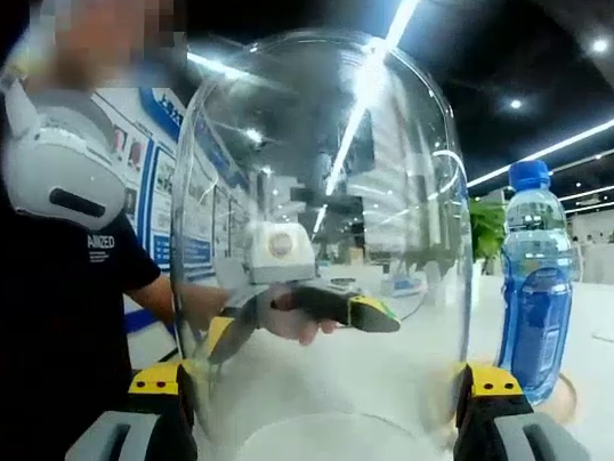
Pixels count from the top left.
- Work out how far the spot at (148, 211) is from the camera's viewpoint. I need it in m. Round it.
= 1.7
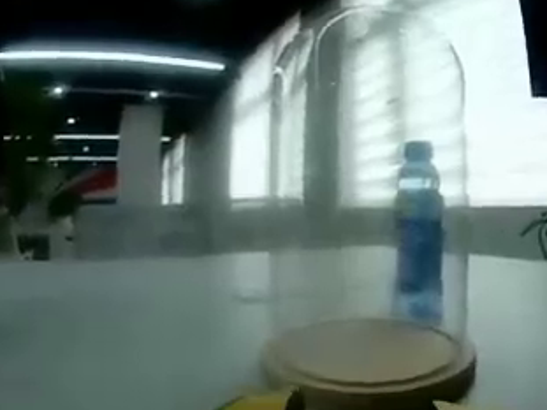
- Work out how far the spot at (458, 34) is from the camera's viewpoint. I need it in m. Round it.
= 1.6
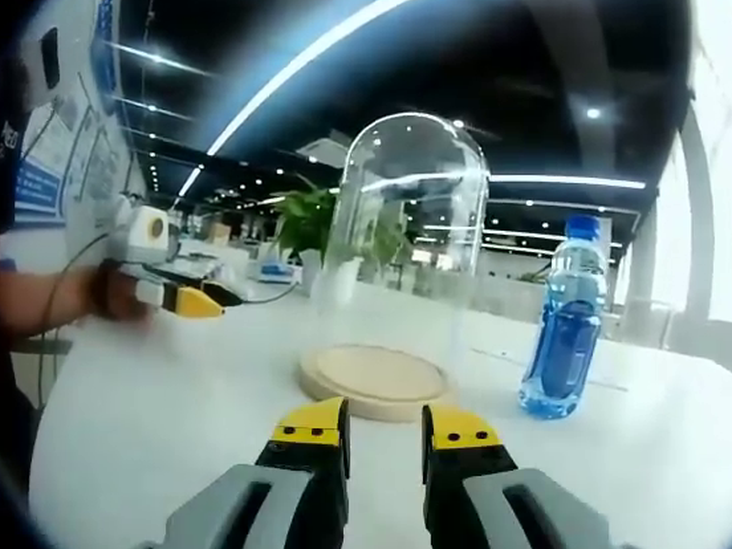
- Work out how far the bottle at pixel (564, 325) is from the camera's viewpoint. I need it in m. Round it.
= 0.2
